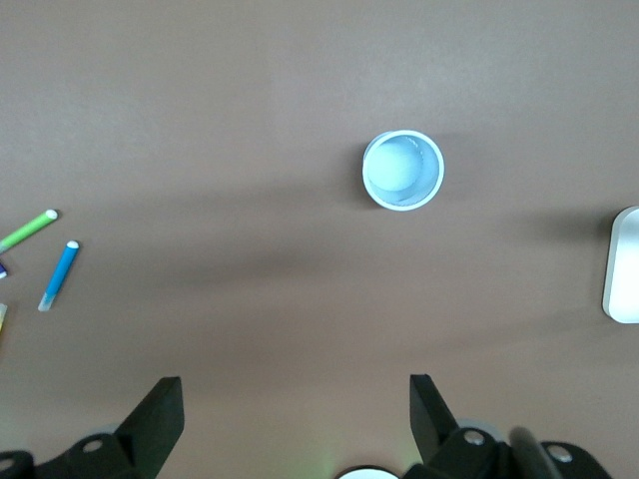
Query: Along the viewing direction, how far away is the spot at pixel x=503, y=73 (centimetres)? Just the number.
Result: 48.1
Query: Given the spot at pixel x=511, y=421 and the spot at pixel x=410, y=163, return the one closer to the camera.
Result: spot at pixel x=410, y=163
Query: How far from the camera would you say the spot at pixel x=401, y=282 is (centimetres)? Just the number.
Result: 56.5
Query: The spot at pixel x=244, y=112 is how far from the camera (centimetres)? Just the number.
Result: 51.5
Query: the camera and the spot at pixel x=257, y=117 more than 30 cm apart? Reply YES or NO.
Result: YES.
